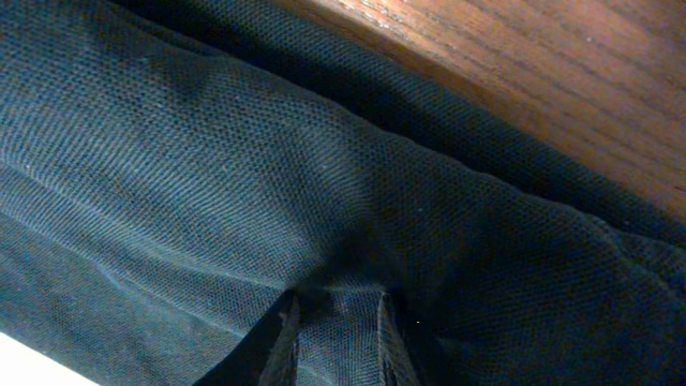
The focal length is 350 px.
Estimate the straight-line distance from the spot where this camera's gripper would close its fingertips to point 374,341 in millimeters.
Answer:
12

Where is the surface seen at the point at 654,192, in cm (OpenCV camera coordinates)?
(7.4, 0.0, 8.1)

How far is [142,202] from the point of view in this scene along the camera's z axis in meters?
0.085

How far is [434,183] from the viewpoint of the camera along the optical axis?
3.07 inches

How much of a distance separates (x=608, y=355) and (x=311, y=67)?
0.105m

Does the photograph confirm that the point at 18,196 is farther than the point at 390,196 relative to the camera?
Yes

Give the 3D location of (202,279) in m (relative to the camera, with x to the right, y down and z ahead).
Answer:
(-0.041, 0.026, 0.104)

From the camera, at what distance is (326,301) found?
96 millimetres

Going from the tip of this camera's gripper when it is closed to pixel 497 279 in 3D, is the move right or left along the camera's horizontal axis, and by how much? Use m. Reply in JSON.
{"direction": "right", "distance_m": 0.039}

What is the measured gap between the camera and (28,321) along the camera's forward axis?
0.131 metres

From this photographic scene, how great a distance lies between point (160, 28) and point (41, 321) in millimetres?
122

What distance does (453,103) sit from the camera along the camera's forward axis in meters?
0.083

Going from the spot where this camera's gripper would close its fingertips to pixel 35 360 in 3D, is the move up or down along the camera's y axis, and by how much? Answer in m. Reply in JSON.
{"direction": "down", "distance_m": 0.037}

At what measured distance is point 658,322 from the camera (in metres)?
0.084

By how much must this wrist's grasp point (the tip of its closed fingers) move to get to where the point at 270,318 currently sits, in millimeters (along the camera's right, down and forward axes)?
(-15, -6, -16)

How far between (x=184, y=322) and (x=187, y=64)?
0.085 metres

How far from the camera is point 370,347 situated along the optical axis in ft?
0.315

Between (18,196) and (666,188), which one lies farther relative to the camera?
(18,196)

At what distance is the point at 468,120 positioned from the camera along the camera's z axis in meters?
0.083

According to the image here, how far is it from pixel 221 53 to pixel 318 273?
0.059 meters

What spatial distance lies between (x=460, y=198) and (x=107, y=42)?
86 mm

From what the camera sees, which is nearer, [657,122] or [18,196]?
[657,122]

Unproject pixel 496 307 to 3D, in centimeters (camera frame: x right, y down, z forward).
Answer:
(3.9, 2.8, 8.5)

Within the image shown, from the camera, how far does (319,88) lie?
8.7 centimetres

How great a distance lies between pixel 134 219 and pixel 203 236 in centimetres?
1.8
